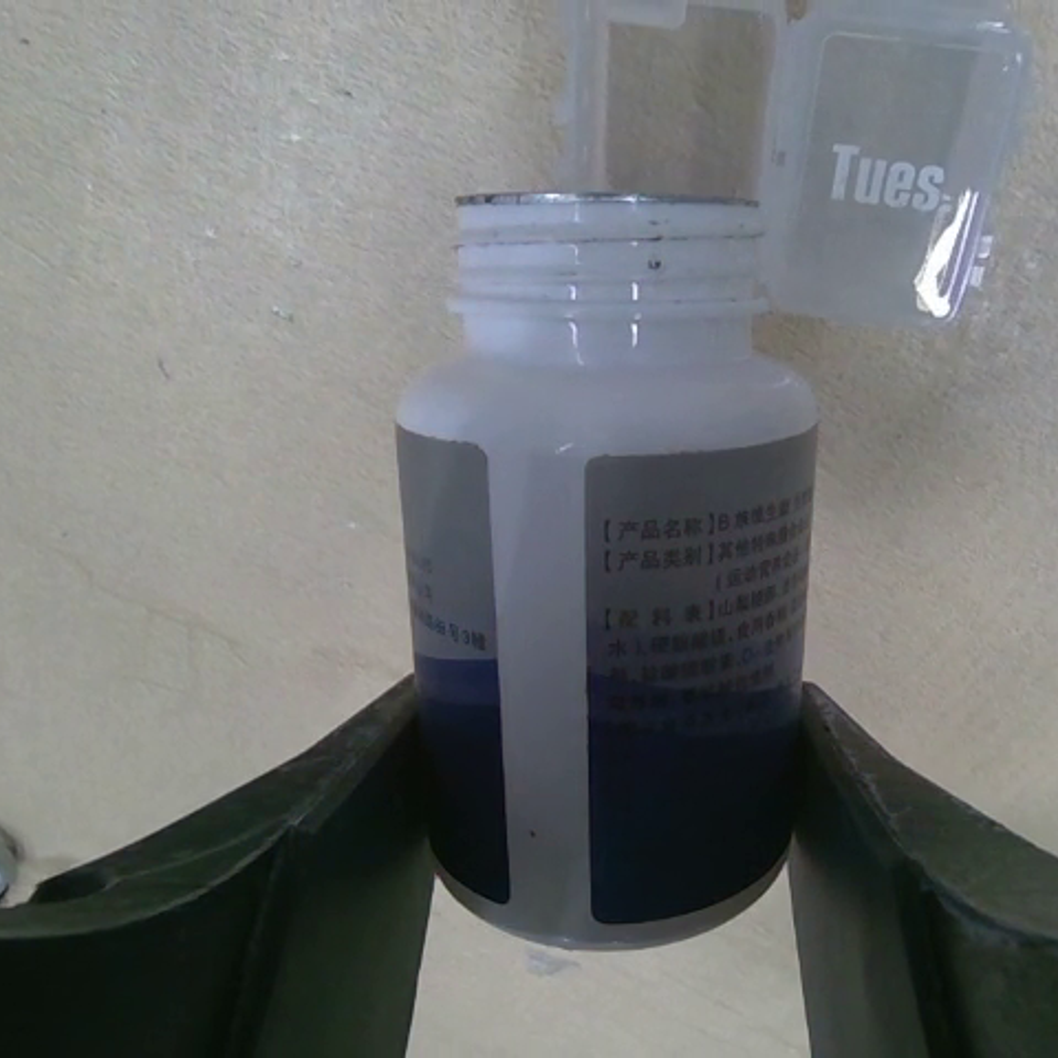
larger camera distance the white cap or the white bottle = white cap
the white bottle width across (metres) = 0.043
